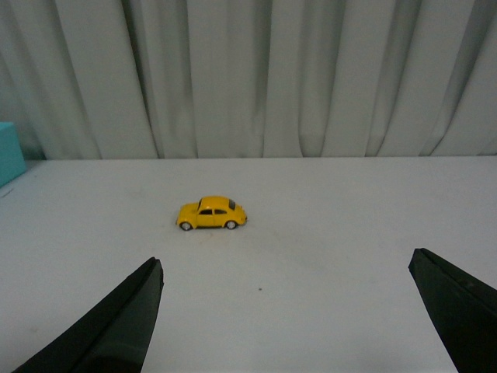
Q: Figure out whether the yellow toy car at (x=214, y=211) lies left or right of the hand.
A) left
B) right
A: A)
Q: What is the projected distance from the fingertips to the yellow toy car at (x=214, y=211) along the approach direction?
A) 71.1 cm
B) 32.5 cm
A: B)
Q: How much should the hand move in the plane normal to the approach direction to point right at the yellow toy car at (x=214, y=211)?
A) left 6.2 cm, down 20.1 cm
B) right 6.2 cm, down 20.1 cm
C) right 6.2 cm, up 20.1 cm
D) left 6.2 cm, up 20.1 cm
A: A)
